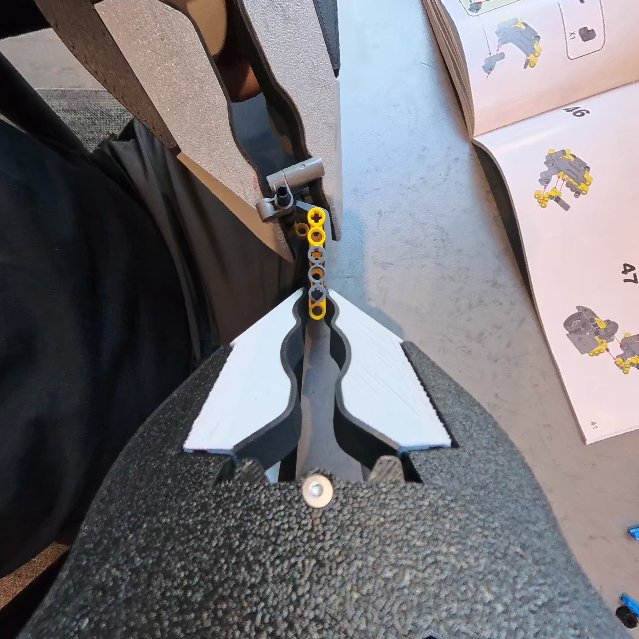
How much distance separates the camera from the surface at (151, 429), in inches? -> ~2.6 inches
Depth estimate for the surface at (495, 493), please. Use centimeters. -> ~5.5 centimeters
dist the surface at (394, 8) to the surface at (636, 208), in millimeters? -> ~178 millimeters
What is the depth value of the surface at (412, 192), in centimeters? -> ~15.7 centimeters
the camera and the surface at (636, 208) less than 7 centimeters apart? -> no
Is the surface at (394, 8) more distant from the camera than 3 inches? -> yes
